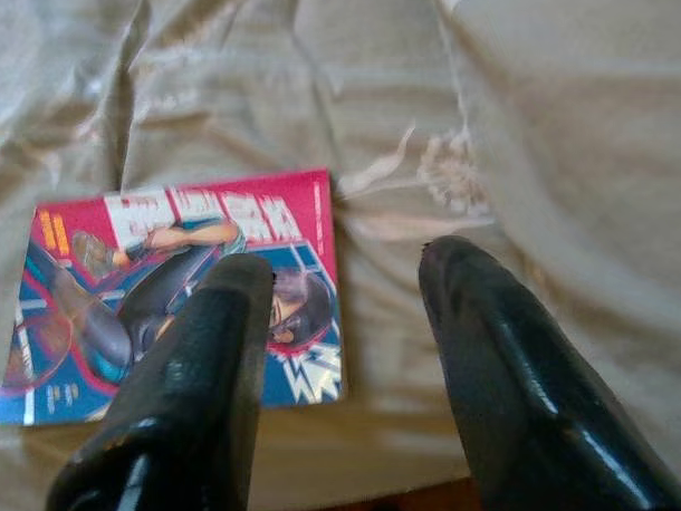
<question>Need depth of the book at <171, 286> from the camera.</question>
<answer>around 284 mm</answer>
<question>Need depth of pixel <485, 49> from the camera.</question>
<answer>around 244 mm</answer>
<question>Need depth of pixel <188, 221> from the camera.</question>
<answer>around 298 mm</answer>
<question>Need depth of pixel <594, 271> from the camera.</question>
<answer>around 200 mm</answer>
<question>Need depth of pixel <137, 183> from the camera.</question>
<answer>around 318 mm</answer>
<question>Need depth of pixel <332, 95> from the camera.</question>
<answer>around 322 mm</answer>
